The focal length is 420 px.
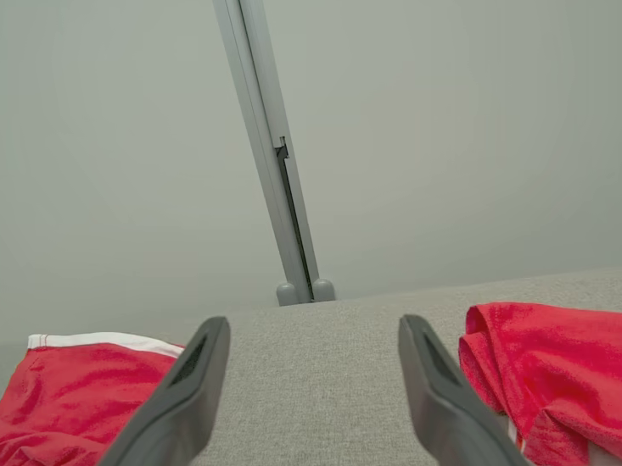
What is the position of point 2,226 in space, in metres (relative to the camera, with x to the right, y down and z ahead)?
(-0.641, -0.014, 0.855)

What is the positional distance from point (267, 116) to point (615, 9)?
1.682 ft

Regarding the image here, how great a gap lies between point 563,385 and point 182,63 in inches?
27.39

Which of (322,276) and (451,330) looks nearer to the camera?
(451,330)

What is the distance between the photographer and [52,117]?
2.504ft

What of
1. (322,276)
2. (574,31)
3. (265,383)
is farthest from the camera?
(322,276)

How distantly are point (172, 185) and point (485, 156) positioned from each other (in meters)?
0.535

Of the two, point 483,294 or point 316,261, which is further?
point 316,261

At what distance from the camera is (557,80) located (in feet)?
2.080

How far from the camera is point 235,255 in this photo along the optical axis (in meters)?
0.798

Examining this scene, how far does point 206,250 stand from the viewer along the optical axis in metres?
0.803

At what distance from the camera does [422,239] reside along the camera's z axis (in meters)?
0.734

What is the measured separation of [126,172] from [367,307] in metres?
0.560

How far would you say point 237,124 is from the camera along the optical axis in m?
0.723

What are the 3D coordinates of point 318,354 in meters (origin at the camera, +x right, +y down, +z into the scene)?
(0.006, 0.106, 0.356)

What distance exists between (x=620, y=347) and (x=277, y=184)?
586 mm

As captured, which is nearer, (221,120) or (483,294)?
(483,294)

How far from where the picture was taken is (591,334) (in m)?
0.242

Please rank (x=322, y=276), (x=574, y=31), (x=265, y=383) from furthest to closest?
(x=322, y=276) → (x=574, y=31) → (x=265, y=383)

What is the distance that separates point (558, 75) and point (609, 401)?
0.571 m

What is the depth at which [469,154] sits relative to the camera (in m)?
0.682

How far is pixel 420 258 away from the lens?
0.745 meters

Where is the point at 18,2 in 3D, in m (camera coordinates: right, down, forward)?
(-0.477, -0.375, 0.706)
